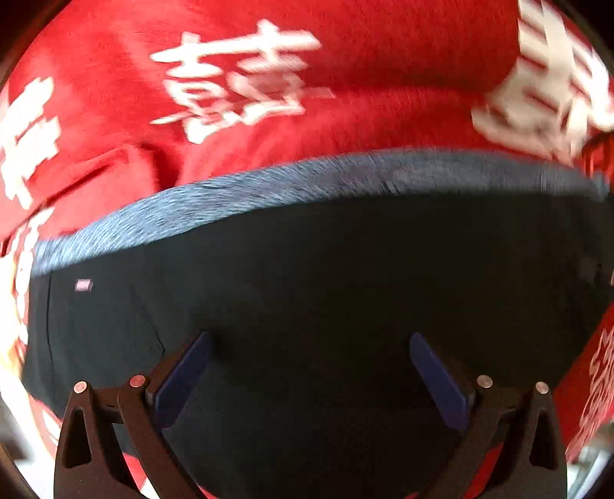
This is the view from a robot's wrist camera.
[request] How far into the scene is the pants at (326, 288), counting from the camera?
[reply] 0.124 metres from the camera.
[request] Depth estimate for the red cloth at (345, 127), please.
[reply] Estimated at 0.170 metres.
[request] Is the surface at (145, 157) located more distant from the camera compared to the speckled grey-blue waistband at (307, 180)? Return a boolean.
[reply] true
[request] What's the distance from my viewpoint to the surface at (488, 358)?
[reply] Close to 0.100 metres.
[request] Which lies at the greater depth: the surface at (151, 240) or the surface at (284, 375)?
[reply] The surface at (151, 240), I'd say.
[request] Checking: how far is the speckled grey-blue waistband at (307, 180) from the red cloth at (345, 127)?
[reply] Close to 0.076 metres.
